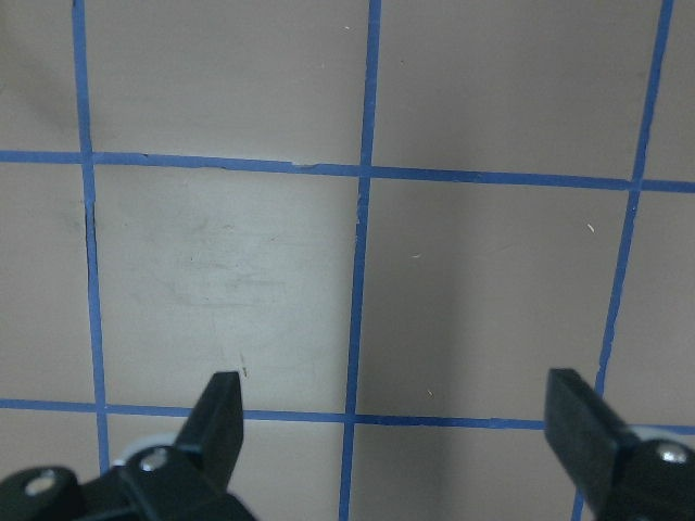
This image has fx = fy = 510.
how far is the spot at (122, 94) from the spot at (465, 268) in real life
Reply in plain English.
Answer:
The distance is about 33.3 cm.
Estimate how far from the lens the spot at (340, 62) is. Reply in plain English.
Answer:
42.2 cm, roughly.
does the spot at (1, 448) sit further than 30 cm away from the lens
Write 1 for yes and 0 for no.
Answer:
1
